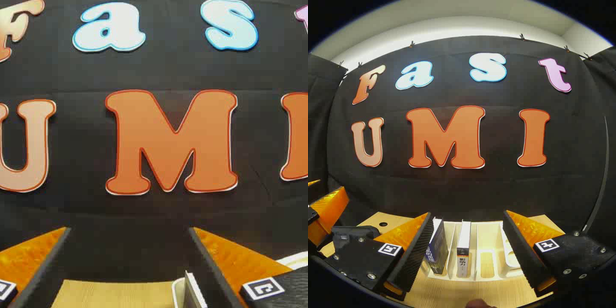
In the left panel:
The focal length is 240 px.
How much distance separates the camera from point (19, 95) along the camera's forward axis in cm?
60.7

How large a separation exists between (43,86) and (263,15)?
2.551ft

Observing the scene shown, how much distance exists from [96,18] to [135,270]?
36.76 inches

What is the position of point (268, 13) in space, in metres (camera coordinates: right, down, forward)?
(0.426, -0.534, 0.627)

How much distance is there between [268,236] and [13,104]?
0.971 m

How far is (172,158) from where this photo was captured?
0.653 m

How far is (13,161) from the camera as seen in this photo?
62.7 centimetres

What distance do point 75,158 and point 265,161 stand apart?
56.1 cm

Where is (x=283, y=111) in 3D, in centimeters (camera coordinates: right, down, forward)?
(41.1, -13.6, 66.2)

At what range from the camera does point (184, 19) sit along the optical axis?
2.042 ft

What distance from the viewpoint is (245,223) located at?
71.1 cm

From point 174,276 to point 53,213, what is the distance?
476mm

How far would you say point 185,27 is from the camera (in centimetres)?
62.5

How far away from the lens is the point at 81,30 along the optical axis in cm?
60.2

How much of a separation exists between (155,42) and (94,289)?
915 millimetres

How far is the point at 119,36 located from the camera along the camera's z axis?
61.7 centimetres

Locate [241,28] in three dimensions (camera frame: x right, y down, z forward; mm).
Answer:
(296, -438, 626)

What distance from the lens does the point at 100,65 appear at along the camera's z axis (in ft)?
2.025
